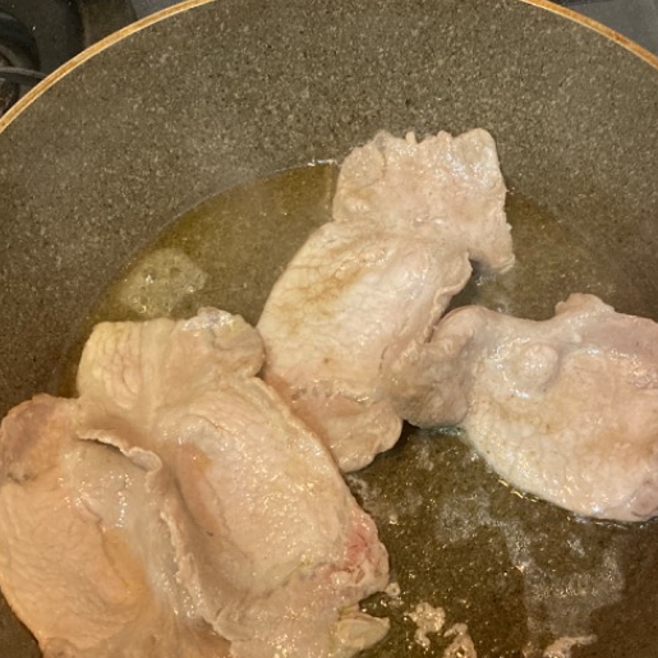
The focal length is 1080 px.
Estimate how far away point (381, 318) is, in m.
0.409
